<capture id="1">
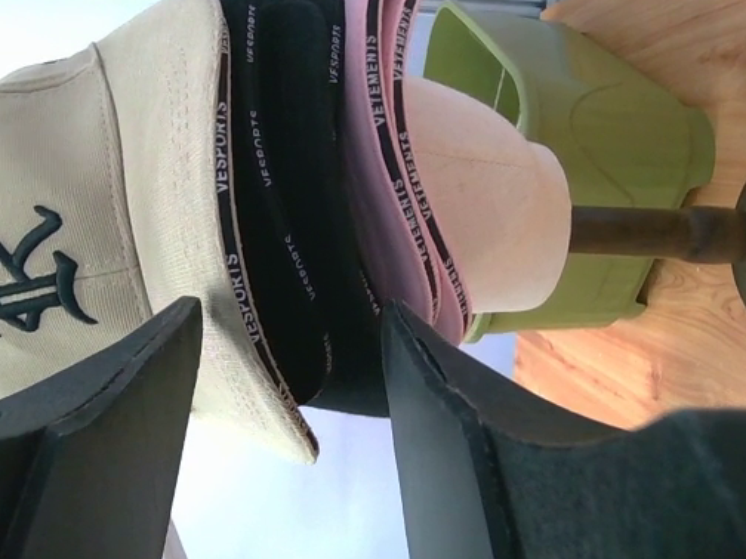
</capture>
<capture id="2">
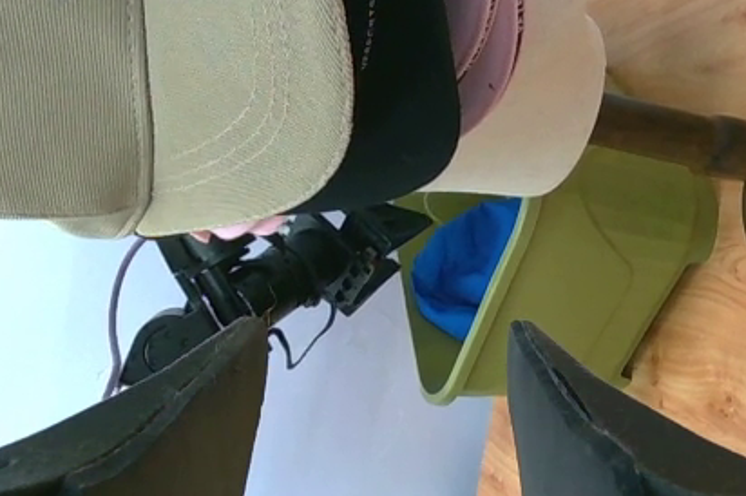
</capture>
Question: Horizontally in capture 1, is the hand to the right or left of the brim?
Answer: Right.

